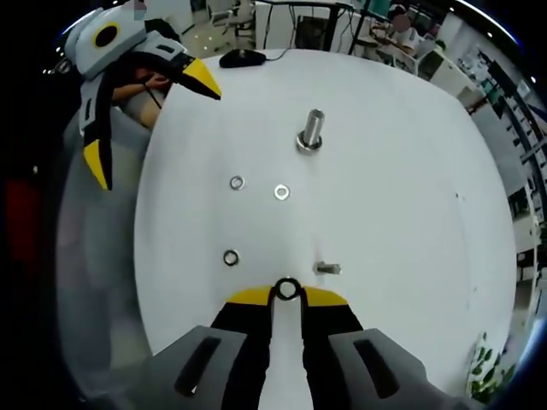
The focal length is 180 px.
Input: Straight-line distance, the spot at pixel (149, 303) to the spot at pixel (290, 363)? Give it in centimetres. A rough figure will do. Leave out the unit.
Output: 19
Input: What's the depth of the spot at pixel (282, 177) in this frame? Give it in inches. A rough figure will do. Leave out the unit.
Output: 9
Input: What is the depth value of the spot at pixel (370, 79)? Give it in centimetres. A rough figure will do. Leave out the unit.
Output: 33
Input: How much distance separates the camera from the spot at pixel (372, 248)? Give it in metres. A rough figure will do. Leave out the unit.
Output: 0.21
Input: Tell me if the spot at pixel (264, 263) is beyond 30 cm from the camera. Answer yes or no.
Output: no
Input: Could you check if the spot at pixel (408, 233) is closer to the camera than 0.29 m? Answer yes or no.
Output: yes
